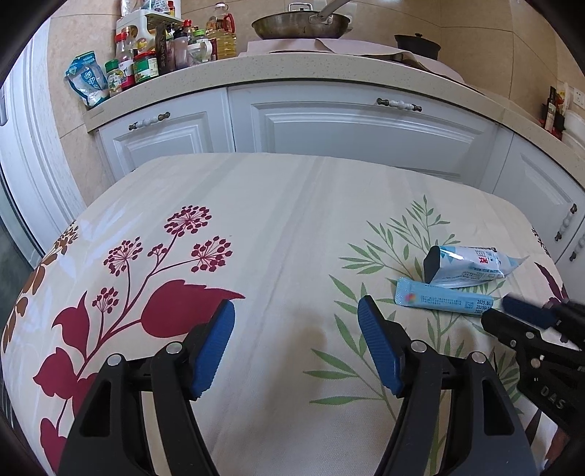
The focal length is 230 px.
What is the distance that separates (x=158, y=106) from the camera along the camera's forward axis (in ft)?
1.202

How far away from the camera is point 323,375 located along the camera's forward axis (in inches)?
4.50

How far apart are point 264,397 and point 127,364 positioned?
0.076 meters

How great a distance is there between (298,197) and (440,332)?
19.2 centimetres

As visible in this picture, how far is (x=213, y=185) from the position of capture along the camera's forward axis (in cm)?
27.5

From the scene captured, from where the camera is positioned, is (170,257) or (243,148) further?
(243,148)

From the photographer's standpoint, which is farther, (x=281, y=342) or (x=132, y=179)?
(x=132, y=179)

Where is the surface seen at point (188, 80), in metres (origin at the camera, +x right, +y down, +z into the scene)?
(-0.228, -0.349, 0.338)

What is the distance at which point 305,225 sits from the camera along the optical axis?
21.0cm

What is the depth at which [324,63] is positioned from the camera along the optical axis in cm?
34.2

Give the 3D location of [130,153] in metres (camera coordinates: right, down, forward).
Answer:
(-0.435, -0.242, 0.434)

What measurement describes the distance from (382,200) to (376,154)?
1.117ft

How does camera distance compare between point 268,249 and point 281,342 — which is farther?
point 268,249

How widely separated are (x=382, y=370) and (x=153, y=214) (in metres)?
0.279

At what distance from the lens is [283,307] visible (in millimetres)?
149

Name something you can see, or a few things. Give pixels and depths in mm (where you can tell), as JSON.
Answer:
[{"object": "table", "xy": [277, 204], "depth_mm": 236}, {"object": "larger white-and-blue wrapper", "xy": [471, 267], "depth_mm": 138}, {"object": "light-blue stick packet", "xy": [444, 300], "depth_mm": 134}, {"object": "dark pot", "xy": [417, 42]}, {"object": "pan", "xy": [300, 24]}]

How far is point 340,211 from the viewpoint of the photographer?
22.6cm

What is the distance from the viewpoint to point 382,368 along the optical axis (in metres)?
0.077
